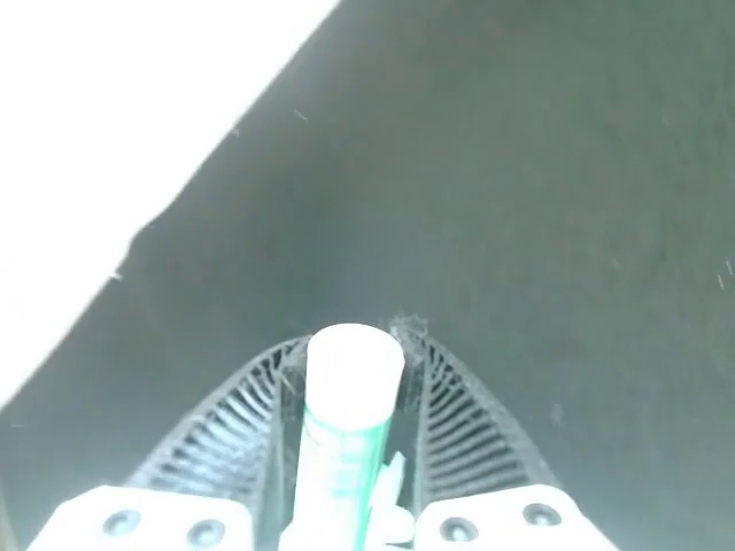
Find the distance between the spot at (x=124, y=439) and the camera.
A) 44.1 cm
B) 28.1 cm

A

Find the distance between the spot at (x=464, y=216) and the camera.
A) 26.7 cm
B) 48.4 cm

A

Find the distance between the spot at (x=598, y=424) and the camera.
A) 35.6 cm
B) 52.0 cm
C) 24.4 cm
D) 16.7 cm

C

Find the distance between the spot at (x=28, y=457) and the camera.
A) 36.0 cm
B) 54.9 cm
C) 23.6 cm
D) 83.7 cm

B

Find the distance between the spot at (x=663, y=331) and the camera.
A) 22.6 cm
B) 15.2 cm
C) 10.2 cm
D) 6.9 cm

A

Find the distance between the spot at (x=636, y=268) and the camera.
A) 22.9 cm
B) 42.7 cm
C) 12.3 cm

A

Camera distance of the spot at (x=489, y=139)?
A) 25.8 cm
B) 42.6 cm

A

Could you work out the distance between the spot at (x=663, y=331) and the spot at (x=489, y=139)?
A) 3.3 cm
B) 22.8 cm
C) 11.9 cm
D) 6.2 cm

C

